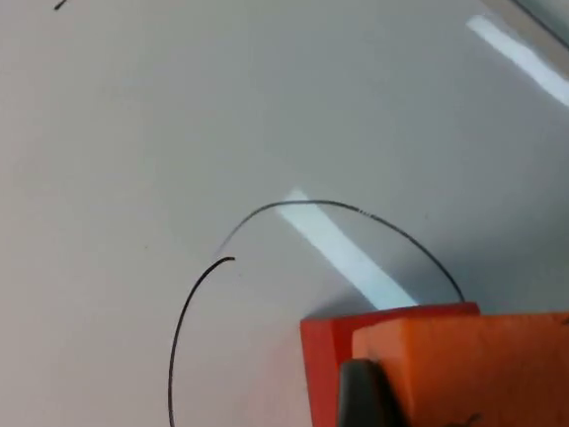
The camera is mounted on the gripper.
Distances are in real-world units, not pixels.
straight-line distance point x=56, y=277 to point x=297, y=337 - 9.7 cm
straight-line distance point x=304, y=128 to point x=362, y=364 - 16.9 cm
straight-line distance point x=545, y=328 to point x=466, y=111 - 19.2 cm
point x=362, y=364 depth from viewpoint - 11.2 cm
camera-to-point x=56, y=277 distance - 23.5 cm
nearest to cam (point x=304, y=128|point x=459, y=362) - point x=459, y=362
